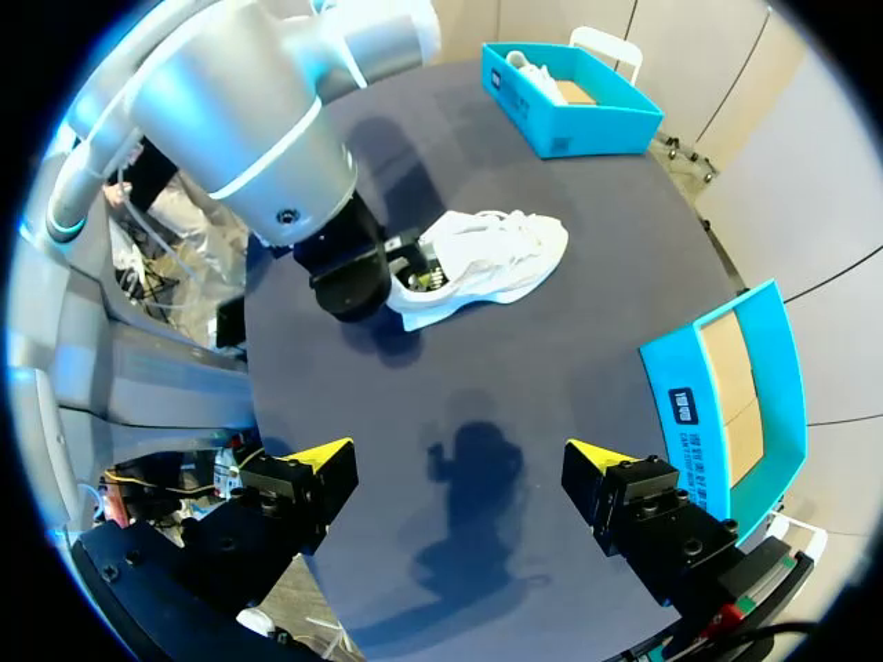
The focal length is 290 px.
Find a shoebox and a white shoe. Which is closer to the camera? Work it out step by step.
Shoebox: at (614, 124), depth ≈ 40.5 cm
White shoe: at (494, 255), depth ≈ 36.3 cm
Compare the depths: 36.3 < 40.5
Answer: white shoe
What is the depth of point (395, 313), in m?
0.431
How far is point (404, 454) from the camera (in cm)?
38.5
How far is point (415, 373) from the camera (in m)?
0.410
